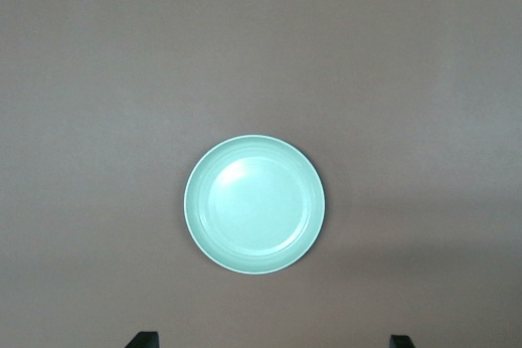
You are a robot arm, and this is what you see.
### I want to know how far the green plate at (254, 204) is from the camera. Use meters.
About 0.575 meters from the camera.

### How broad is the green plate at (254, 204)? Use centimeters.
I'd say 20.1 centimeters.

